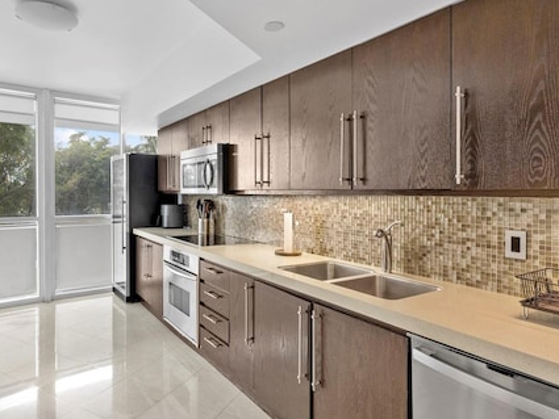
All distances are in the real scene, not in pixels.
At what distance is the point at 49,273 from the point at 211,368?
2.73m

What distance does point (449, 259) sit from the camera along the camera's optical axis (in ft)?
7.02

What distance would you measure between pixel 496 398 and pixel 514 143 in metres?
0.89

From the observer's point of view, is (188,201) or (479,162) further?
(188,201)

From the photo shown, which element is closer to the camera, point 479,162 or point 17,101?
point 479,162

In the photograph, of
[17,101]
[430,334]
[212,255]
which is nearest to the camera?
[430,334]

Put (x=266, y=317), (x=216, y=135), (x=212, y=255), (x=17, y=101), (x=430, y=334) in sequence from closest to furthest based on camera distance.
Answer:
(x=430, y=334) < (x=266, y=317) < (x=212, y=255) < (x=216, y=135) < (x=17, y=101)

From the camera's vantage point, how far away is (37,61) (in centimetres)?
336

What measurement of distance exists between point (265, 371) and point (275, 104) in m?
1.79

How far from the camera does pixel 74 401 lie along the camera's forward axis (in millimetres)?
2391

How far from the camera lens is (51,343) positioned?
326cm

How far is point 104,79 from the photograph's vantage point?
13.2ft

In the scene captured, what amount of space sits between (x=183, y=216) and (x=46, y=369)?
2.31 meters

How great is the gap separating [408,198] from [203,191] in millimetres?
1861

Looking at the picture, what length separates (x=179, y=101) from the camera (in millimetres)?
3741

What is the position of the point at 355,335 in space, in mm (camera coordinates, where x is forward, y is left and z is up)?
(1818, -325, -560)

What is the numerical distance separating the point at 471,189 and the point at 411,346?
678 millimetres

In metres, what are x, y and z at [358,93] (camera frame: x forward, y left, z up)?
(2.16, -0.42, 0.64)

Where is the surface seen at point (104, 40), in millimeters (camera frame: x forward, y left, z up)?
(2926, 1444, 1400)

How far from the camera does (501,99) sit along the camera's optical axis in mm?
1597

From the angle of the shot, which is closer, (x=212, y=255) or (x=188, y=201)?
(x=212, y=255)

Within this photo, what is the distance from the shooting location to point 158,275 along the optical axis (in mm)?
3821

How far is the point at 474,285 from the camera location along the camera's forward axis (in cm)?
204
